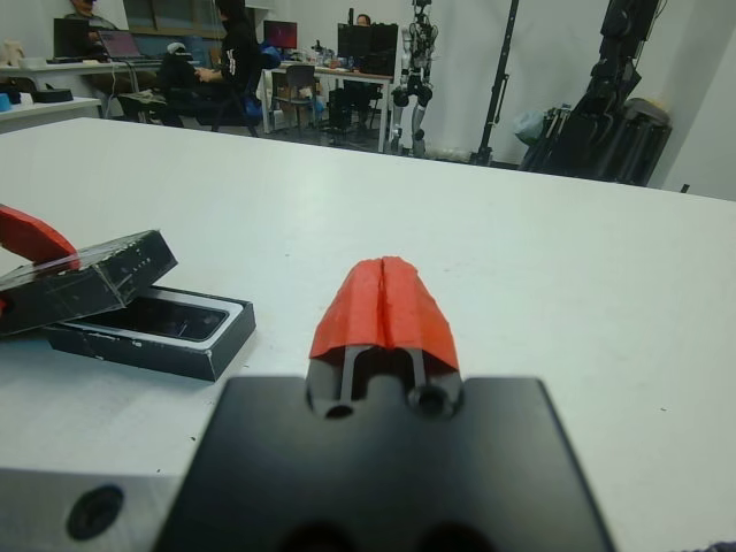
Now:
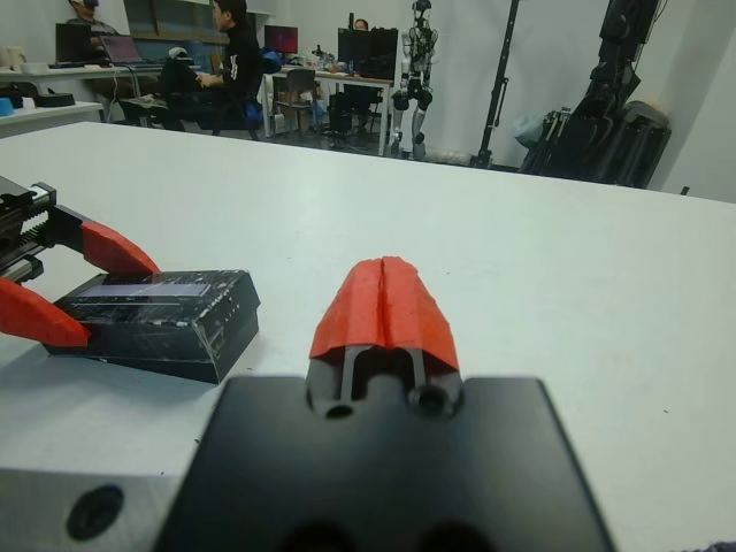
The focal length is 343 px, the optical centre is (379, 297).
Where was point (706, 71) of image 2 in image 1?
[707, 69]
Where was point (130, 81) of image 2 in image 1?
[128, 76]
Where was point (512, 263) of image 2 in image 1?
[511, 261]
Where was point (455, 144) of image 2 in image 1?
[455, 141]
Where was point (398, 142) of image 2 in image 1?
[398, 138]
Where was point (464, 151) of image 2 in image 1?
[463, 147]
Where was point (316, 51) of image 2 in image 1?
[316, 46]
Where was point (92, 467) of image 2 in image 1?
[88, 464]
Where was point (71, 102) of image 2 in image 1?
[69, 98]
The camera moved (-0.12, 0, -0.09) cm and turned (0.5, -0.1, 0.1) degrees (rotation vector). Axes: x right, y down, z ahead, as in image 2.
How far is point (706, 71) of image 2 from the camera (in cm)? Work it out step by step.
Match in image 1: (707, 69)
Lens distortion: too large to triangulate
Depth by eye ≈ 224.9 cm
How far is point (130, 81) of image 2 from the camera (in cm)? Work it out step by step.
Match in image 1: (128, 76)
Lens distortion: small
Corrected for the turn = (128, 76) rotated by (-0.5, 0.1, -0.1) degrees = (130, 81)
Parallax in x = 130 - 130 = 0 px, too small to triangulate
Depth by eye ≈ 244.3 cm
